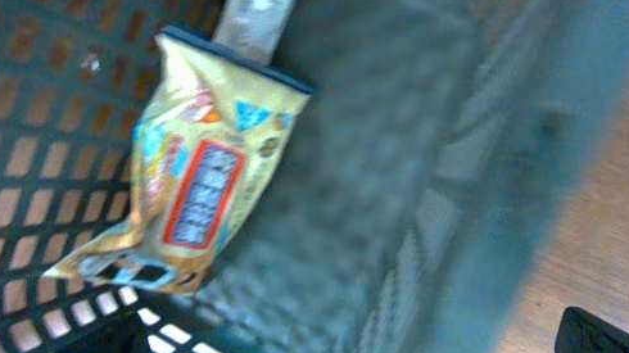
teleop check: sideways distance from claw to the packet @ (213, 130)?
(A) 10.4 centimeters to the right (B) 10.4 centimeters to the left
B
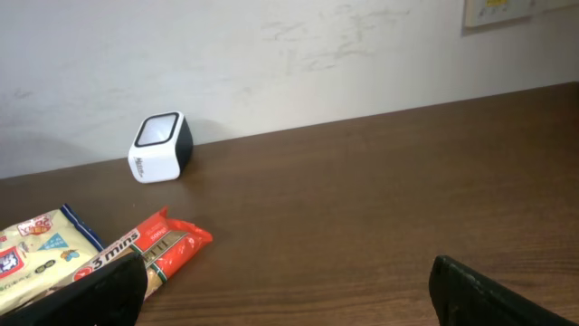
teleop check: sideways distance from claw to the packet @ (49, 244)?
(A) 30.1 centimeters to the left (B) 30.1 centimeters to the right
A
